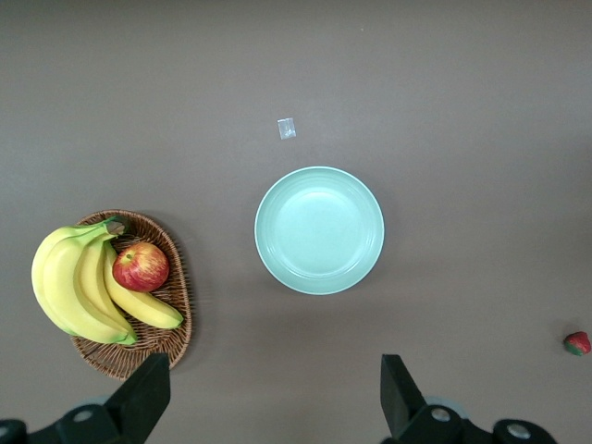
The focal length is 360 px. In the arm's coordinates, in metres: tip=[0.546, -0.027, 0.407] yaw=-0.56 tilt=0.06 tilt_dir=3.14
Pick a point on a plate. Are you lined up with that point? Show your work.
Plate: pixel (319, 224)
Spot straight below the gripper: (306, 234)
Offset right in the picture ≈ 0.021 m
Offset up in the picture ≈ 0.016 m
Picture right, in the arm's axes = (cos(yaw), sin(yaw)) = (cos(-0.56), sin(-0.56)) = (0.847, -0.531)
Picture up, in the arm's axes = (-sin(yaw), cos(yaw)) = (0.531, 0.847)
Move = offset right × picture right + offset up × picture up = 0.021 × (0.847, -0.531) + 0.016 × (0.531, 0.847) = (0.026, 0.002) m
Target = tip + move = (0.546, -0.027) + (0.026, 0.002) = (0.572, -0.025) m
Length of the move = √(0.026² + 0.002²) = 0.026 m
Lined up (within 0.02 m)? 0.026 ≥ 0.02, so no
